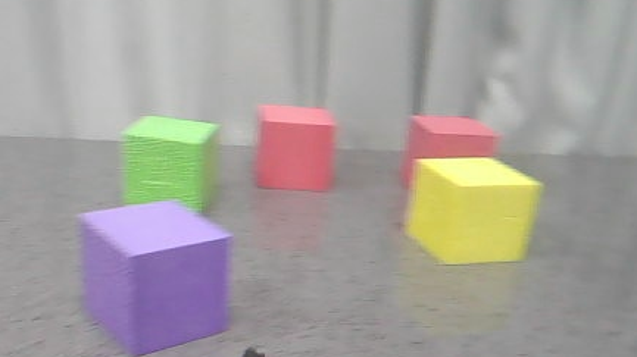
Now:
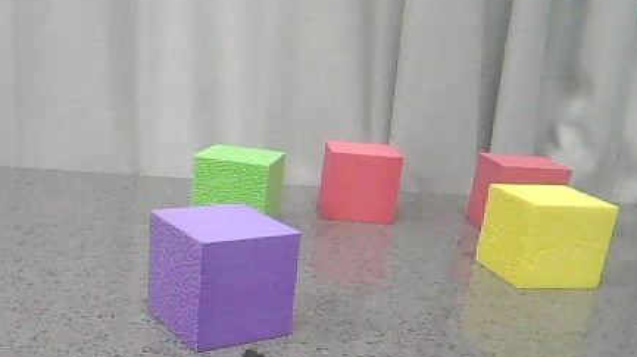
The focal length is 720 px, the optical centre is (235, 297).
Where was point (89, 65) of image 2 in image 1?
[11, 25]
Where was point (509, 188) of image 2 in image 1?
[437, 165]
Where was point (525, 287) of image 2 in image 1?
[452, 262]
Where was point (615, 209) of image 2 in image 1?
[537, 185]
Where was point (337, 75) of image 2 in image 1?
[271, 34]
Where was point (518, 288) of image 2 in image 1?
[445, 264]
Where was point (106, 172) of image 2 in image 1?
[37, 137]
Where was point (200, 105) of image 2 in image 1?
[132, 66]
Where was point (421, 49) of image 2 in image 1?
[354, 7]
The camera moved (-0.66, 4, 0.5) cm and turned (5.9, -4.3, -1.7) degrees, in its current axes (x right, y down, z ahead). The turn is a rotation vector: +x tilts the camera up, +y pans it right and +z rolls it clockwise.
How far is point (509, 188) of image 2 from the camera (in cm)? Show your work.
Match in image 1: (437, 165)
Lens distortion: small
Without the rotation = (437, 165) rotated by (-5.9, 4.3, 1.7) degrees = (496, 245)
Parallax in y = 245 - 188 = 57 px
Pixels from centre = 245 - 297 = -52 px
Depth = (focal length * move down - pixels from centre * move ahead) / parallax = (720 * 4 - (-52) * 0.5) / 57 = (2880 - (-26)) / 57 = 2906 / 57 = 51.0 cm
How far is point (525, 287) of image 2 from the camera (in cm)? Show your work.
Match in image 1: (452, 262)
Lens distortion: small
Without the rotation = (452, 262) rotated by (-5.9, 4.3, 1.7) degrees = (513, 344)
Parallax in y = 344 - 287 = 57 px
Pixels from centre = 344 - 297 = 47 px
Depth = (focal length * move down - pixels from centre * move ahead) / parallax = (720 * 4 - 47 * 0.5) / 57 = (2880 - 23.5) / 57 = 2856.5 / 57 = 50.1 cm
